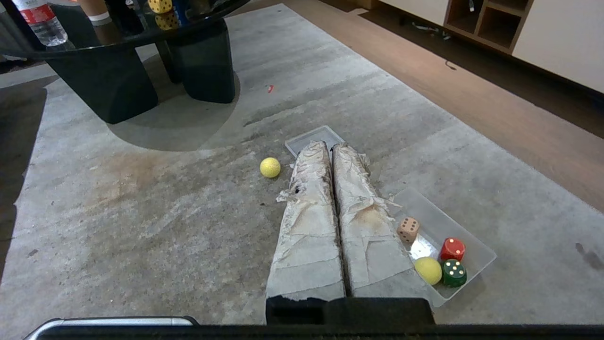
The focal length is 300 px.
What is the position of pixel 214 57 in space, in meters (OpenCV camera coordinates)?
(-0.333, -0.437, 1.154)

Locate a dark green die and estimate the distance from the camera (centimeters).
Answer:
(454,273), 67.6 centimeters

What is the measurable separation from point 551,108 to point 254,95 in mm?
1185

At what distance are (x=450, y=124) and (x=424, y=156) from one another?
8.41 inches

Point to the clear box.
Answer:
[443,217]

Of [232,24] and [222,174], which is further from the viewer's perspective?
[232,24]

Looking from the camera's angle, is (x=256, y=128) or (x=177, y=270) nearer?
(x=177, y=270)

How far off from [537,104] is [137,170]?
1.522m

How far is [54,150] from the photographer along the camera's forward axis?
1.197m

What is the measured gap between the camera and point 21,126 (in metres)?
1.342

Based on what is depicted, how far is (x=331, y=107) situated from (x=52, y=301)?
106.8 centimetres

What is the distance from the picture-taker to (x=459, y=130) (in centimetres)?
108.6

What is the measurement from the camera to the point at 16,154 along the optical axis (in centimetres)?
120.2

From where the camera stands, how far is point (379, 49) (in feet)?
5.133

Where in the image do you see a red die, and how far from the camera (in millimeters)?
(452, 248), 719 millimeters

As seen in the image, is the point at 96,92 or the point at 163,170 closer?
the point at 163,170

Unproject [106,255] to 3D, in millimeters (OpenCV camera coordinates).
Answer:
(-549, 232, 846)

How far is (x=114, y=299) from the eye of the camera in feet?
2.487

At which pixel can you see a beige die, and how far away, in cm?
[408, 229], 76.8 cm

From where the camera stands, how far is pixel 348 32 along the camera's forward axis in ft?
5.711

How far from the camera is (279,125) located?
3.890 feet
